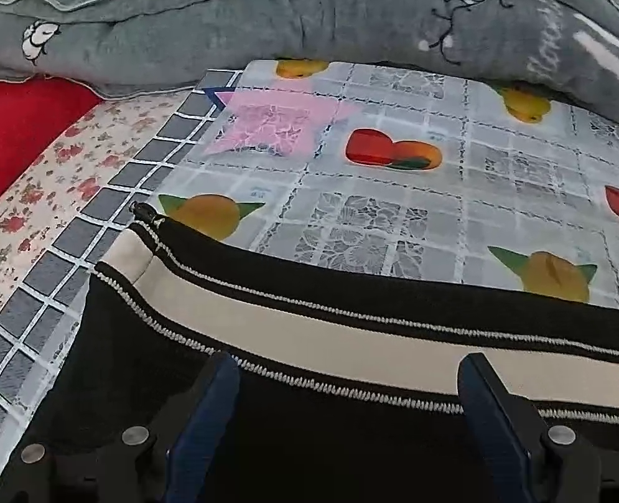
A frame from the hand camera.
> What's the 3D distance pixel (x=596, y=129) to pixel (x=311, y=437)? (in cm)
I get 40.0 centimetres.
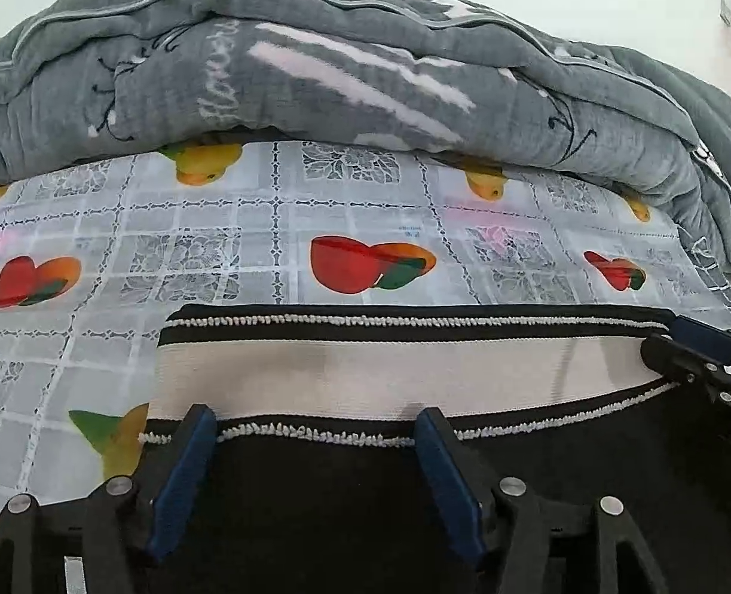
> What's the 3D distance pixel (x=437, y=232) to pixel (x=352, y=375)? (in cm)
I get 17.3 centimetres.
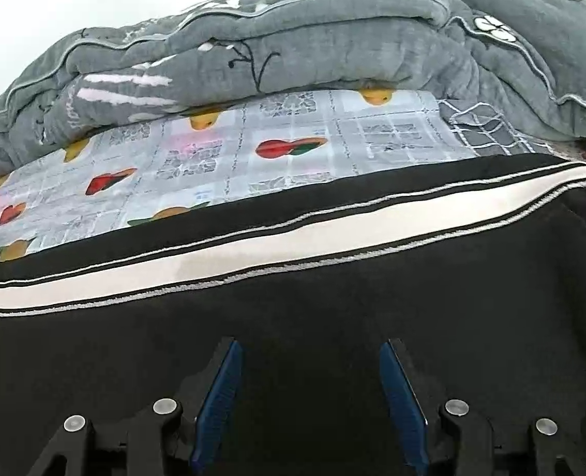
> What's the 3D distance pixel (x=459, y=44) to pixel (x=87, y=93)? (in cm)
I get 55.2 centimetres.
